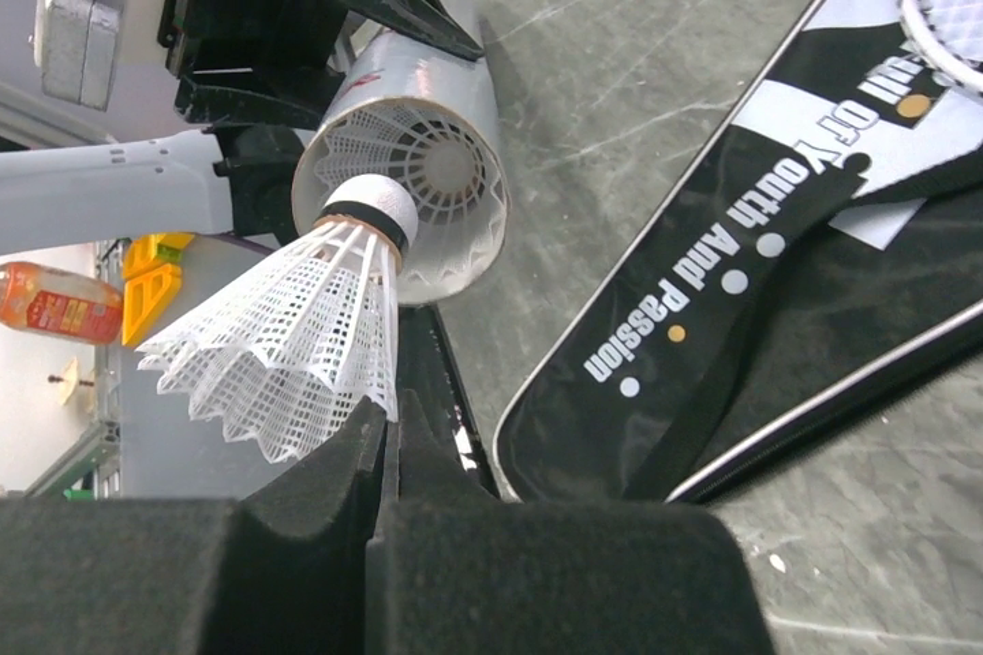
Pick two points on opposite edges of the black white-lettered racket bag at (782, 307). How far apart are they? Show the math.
True size ≈ 14.3 cm
Endpoints: (659, 213), (894, 392)
Apparent size = √((894 − 659)² + (392 − 213)²) = 295 px
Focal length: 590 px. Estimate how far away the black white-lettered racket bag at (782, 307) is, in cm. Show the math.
Distance = focal length × true size ÷ apparent size = 590 × 14.3 ÷ 295 = 28.6 cm
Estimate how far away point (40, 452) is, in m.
2.219
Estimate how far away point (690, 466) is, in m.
0.294
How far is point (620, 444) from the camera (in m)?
0.325
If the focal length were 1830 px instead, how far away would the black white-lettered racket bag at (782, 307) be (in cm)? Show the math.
Distance = focal length × true size ÷ apparent size = 1830 × 14.3 ÷ 295 = 88.7 cm
